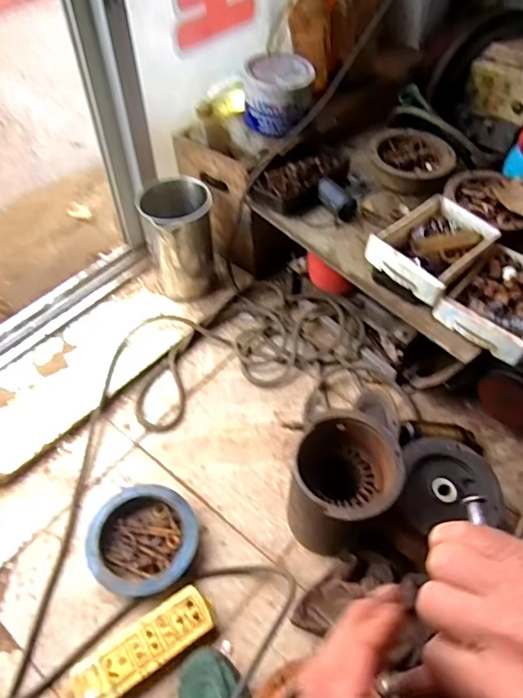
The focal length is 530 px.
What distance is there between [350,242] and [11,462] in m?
0.686

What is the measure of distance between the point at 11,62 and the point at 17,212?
788 millimetres

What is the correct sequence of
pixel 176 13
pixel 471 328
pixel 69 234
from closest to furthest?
pixel 471 328 < pixel 176 13 < pixel 69 234

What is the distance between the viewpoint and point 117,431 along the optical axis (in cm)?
93.6

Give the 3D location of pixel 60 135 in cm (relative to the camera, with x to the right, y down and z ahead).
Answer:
(-53.8, -57.1, 140.9)

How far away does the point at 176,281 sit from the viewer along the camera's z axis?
1.085 m

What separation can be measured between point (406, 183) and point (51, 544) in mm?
862

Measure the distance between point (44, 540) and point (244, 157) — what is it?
30.29 inches

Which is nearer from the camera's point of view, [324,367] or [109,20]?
[109,20]

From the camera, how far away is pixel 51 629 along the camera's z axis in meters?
0.746

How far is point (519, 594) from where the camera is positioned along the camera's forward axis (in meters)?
0.259

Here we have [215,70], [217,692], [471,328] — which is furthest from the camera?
[215,70]

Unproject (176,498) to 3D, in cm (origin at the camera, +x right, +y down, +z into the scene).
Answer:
(-12.9, 22.7, 80.1)

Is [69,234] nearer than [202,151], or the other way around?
[202,151]

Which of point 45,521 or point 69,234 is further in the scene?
point 69,234

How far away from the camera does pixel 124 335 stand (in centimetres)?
105.4

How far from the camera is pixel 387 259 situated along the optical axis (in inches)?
30.72

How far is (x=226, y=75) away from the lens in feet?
3.541

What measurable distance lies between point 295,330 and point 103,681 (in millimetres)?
659

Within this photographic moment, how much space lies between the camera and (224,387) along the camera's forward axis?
3.245ft

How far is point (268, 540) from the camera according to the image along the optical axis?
2.667 feet

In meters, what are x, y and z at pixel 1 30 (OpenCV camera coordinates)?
(-0.889, -1.086, 1.798)

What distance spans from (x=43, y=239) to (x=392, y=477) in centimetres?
91.3
